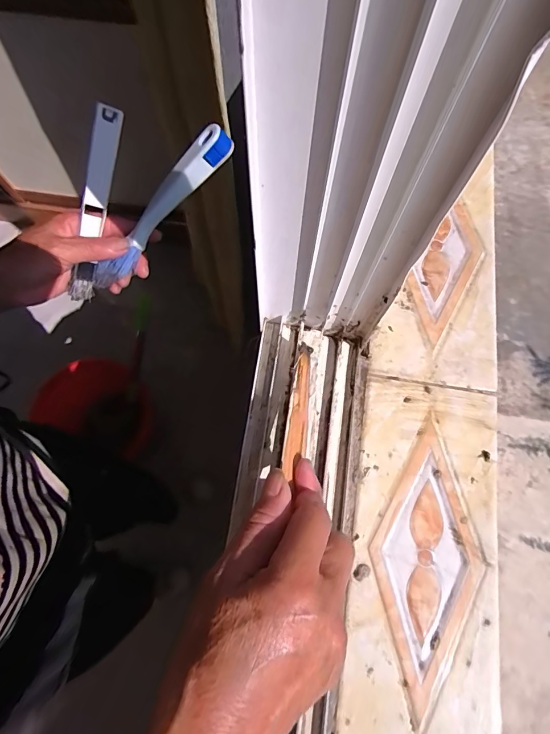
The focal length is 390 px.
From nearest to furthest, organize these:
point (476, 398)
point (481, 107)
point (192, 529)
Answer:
point (481, 107) → point (476, 398) → point (192, 529)

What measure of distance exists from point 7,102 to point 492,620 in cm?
145.3

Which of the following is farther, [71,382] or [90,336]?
[90,336]

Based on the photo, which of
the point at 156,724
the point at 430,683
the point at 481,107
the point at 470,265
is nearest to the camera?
the point at 481,107

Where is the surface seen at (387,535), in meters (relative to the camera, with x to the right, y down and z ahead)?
(0.075, 0.113, 0.262)

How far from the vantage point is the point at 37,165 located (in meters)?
1.182

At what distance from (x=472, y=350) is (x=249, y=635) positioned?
0.814 ft

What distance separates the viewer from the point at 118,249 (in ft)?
1.117

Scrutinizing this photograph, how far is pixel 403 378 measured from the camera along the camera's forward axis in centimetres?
29.3

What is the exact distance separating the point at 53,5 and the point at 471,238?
86.5 cm

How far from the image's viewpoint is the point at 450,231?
0.328m

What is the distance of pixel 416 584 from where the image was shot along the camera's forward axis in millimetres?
253

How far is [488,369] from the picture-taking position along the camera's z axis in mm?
298

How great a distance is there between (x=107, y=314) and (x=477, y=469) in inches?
53.67

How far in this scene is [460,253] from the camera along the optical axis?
1.062ft

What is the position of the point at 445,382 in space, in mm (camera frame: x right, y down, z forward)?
(127, 11, 292)

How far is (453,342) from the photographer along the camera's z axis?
11.87 inches

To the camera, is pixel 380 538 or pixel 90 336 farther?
pixel 90 336

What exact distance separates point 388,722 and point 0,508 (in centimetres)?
28.7

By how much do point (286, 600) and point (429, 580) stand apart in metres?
0.145

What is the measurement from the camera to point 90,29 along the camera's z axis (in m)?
0.766

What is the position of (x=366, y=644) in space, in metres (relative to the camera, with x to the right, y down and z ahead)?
(0.057, 0.173, 0.244)
